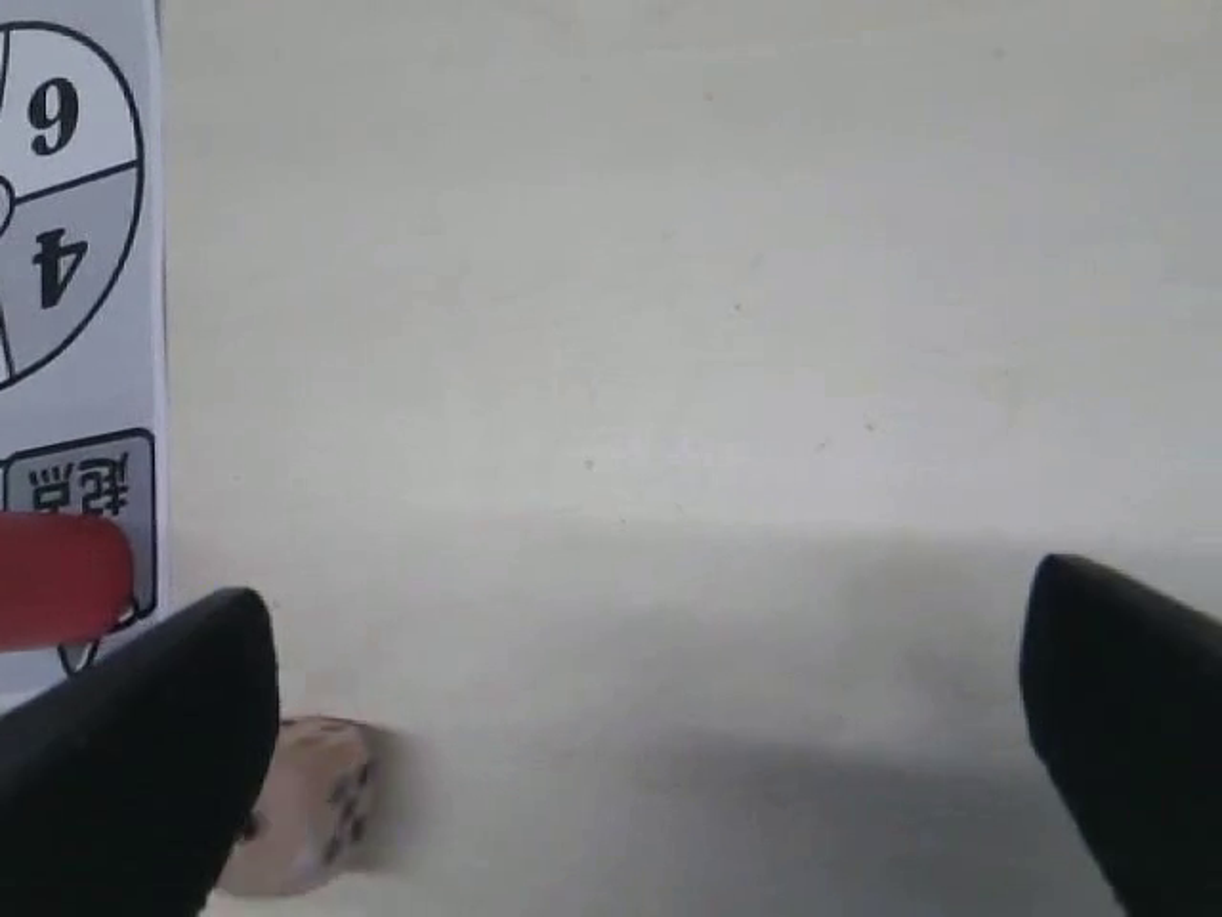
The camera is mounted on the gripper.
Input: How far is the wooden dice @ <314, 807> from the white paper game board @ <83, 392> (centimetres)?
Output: In the real scene, the wooden dice @ <314, 807> and the white paper game board @ <83, 392> are separated by 13.8 centimeters, point to point.
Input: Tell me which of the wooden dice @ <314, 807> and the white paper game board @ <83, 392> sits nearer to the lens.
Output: In the depth comparison of the wooden dice @ <314, 807> and the white paper game board @ <83, 392>, the closer one is the wooden dice.
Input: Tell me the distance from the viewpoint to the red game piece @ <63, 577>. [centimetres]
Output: The distance between the lens and the red game piece @ <63, 577> is 22.9 centimeters.
